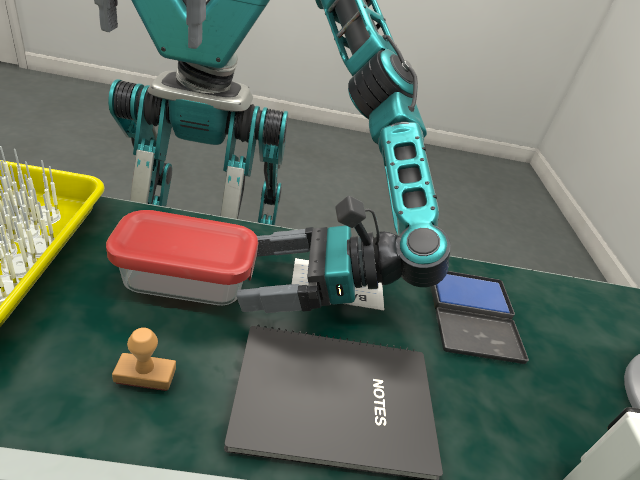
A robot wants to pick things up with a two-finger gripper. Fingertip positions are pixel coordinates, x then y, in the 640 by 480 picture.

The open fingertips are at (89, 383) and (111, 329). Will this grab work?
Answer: No

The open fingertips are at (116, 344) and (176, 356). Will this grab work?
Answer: Yes

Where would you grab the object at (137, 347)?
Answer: [[110, 346], [176, 367]]

